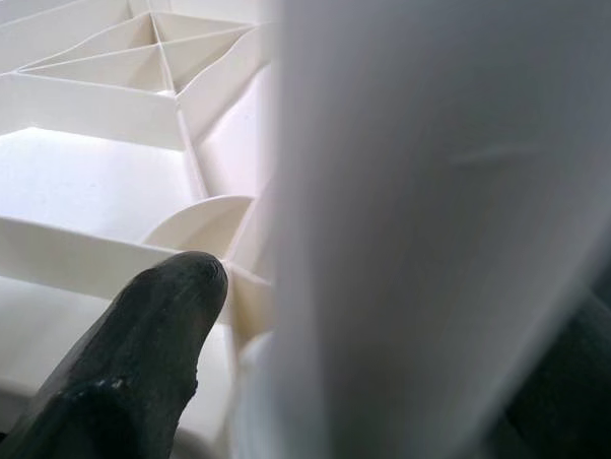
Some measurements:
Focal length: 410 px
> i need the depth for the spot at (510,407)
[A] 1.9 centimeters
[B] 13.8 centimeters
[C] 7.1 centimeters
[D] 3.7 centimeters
C
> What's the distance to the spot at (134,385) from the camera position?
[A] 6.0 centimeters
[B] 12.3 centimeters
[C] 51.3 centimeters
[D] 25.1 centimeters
A
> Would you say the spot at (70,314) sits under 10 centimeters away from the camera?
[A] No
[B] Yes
A
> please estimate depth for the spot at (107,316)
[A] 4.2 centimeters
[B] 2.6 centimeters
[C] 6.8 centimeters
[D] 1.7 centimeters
C
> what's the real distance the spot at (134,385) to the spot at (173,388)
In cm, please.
0.9 centimeters
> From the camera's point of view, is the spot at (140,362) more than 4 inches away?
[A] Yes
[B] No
B
